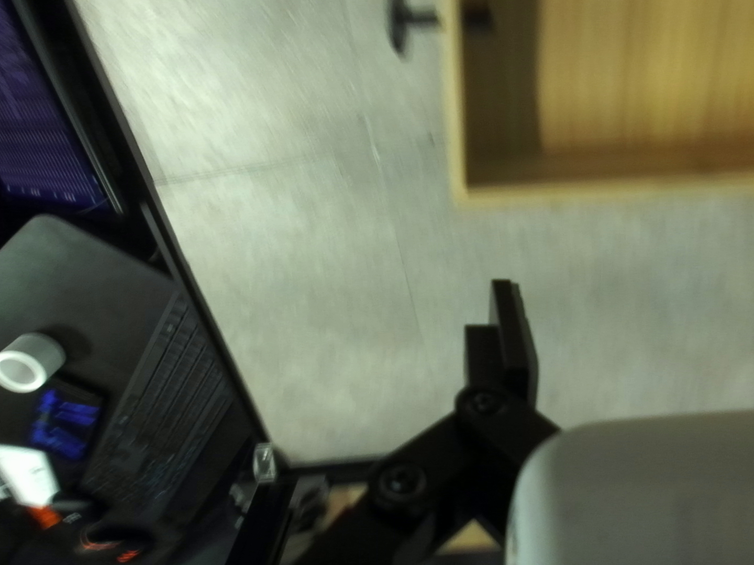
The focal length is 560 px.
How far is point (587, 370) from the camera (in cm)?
48.6
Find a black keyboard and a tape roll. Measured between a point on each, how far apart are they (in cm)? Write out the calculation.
Black keyboard: pixel (178, 397), depth ~ 74.4 cm
Tape roll: pixel (28, 361), depth ~ 69.5 cm
Offset across the image ~ 17.2 cm
Depth offset = 74.4 - 69.5 = 4.9 cm
Straight-line distance = sqrt(offset across the image**2 + depth offset**2) = sqrt(17.2**2 + 4.9**2) = 17.9 cm
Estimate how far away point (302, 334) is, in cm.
48.0
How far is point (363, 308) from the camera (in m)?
0.464
